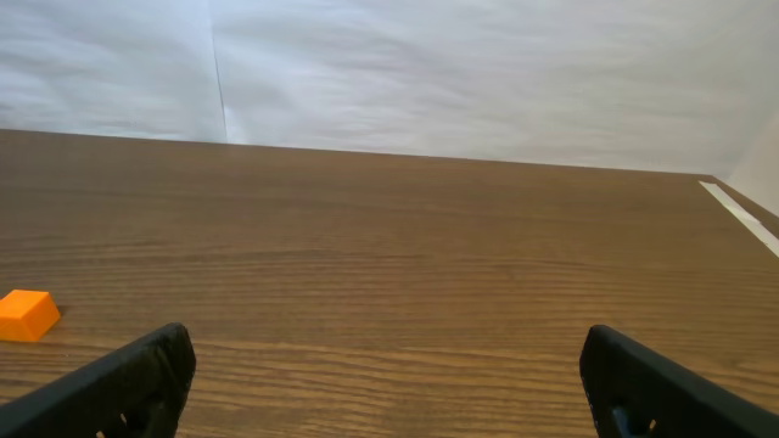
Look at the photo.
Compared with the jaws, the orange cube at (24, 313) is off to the left.
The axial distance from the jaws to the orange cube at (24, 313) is 5.6 inches.
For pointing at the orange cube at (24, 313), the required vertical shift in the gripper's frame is down.
